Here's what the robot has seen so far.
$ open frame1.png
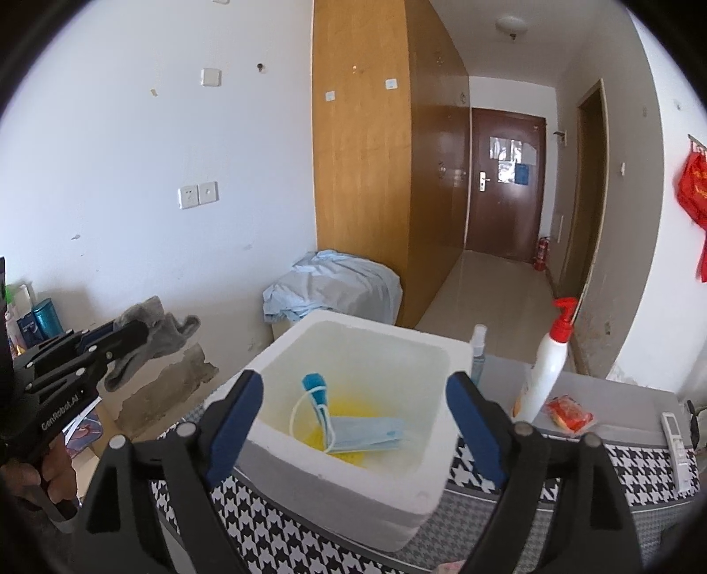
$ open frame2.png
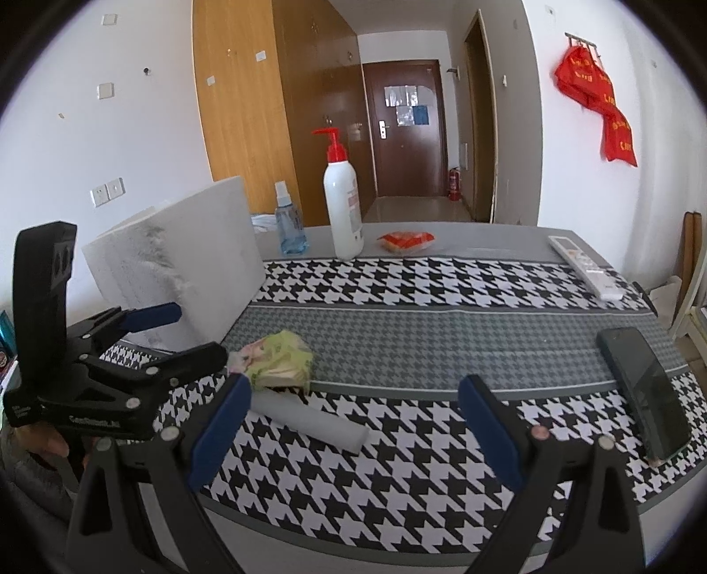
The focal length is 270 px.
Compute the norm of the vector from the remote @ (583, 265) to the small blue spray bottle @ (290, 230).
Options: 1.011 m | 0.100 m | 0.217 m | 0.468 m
0.468 m
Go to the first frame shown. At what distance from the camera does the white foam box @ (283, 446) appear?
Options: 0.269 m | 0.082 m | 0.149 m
0.149 m
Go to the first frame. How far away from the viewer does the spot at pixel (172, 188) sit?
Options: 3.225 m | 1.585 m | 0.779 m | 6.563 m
0.779 m
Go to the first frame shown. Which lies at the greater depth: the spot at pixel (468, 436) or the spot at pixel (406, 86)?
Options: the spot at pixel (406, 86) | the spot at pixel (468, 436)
the spot at pixel (406, 86)
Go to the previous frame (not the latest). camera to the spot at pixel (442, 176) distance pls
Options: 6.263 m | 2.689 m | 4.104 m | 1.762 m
1.762 m
